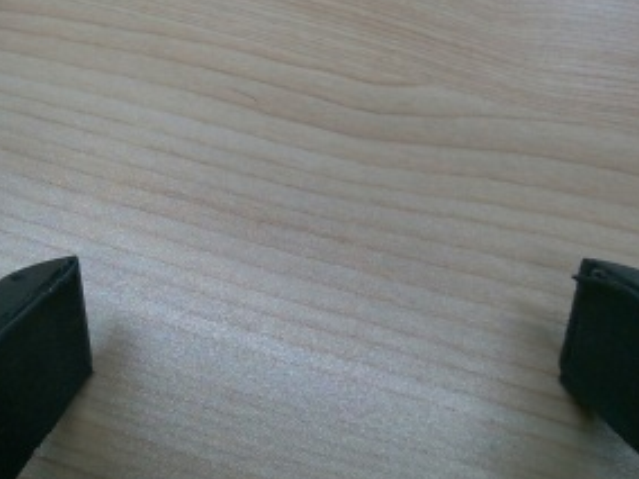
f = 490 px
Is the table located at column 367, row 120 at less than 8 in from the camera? Yep.
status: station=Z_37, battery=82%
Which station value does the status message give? Station Z_37
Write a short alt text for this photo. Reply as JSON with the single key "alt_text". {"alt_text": "Two dark gripper fingers at the left and right edges, above a bare surface with wood grain."}
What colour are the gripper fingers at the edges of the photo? The gripper fingers are black.
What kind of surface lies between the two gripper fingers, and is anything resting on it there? A bare wood-grain surface lies between the gripper fingers, with nothing resting on it.
